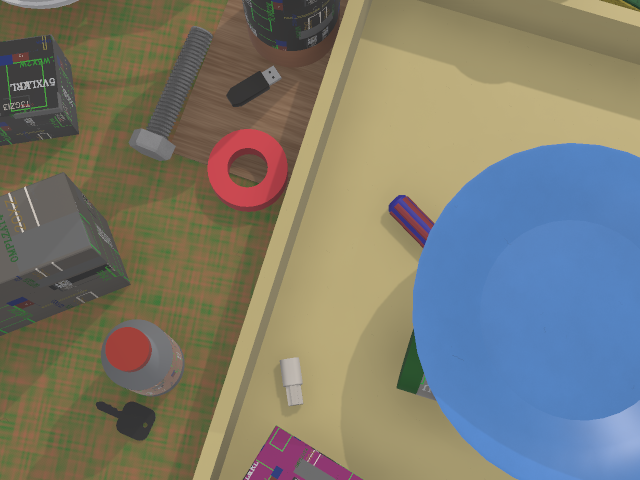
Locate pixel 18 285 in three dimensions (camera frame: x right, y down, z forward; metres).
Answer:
(-0.204, 0.031, 0.825)

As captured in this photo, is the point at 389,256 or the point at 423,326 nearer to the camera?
the point at 423,326

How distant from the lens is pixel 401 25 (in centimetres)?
99.9

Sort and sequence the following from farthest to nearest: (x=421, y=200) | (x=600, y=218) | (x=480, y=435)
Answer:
(x=421, y=200) → (x=600, y=218) → (x=480, y=435)

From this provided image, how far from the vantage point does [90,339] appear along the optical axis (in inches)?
37.69

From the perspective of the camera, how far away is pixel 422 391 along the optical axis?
2.950 ft

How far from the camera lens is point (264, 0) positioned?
0.86 meters

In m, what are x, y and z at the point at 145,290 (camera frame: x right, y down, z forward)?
(-0.138, 0.040, 0.964)

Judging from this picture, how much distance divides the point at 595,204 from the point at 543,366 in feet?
0.42

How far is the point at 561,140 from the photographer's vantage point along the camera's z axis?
0.98 metres

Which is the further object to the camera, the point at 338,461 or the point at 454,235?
the point at 338,461

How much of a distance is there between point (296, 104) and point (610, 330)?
0.31 metres

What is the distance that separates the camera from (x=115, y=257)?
0.93 meters

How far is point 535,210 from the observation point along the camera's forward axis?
0.90 metres

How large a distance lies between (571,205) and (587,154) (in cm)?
3.9

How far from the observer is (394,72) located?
0.99 m

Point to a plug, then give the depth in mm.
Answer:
(292, 380), 932 mm
